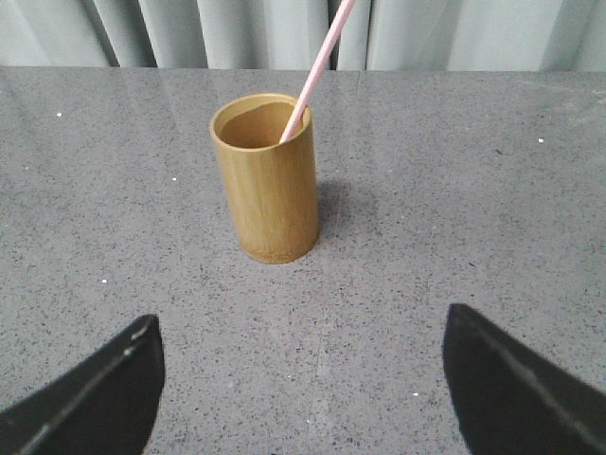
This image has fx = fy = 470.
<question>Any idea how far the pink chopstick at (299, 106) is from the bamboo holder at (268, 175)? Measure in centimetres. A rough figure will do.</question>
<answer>6</answer>
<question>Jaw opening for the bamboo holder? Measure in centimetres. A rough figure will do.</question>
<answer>7</answer>
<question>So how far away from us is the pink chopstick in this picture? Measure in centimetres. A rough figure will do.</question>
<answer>36</answer>
